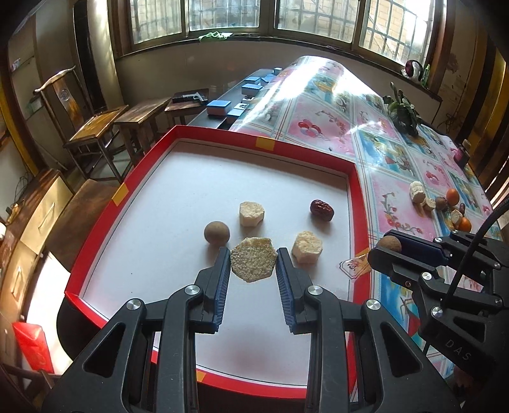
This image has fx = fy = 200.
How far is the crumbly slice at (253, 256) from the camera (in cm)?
12.3
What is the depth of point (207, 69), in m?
1.155
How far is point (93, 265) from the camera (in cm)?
14.6
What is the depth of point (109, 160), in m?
1.010
